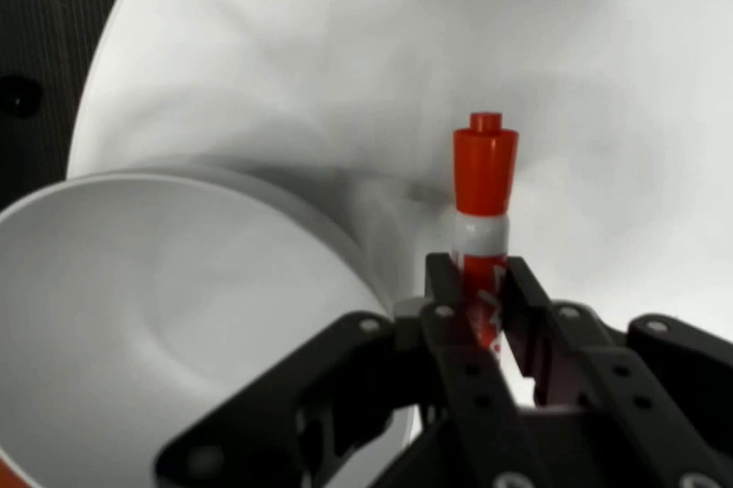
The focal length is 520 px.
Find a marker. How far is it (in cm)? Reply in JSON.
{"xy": [484, 143], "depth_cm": 14.8}
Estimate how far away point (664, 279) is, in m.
0.235
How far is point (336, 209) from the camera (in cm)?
23.2
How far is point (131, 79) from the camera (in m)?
0.205
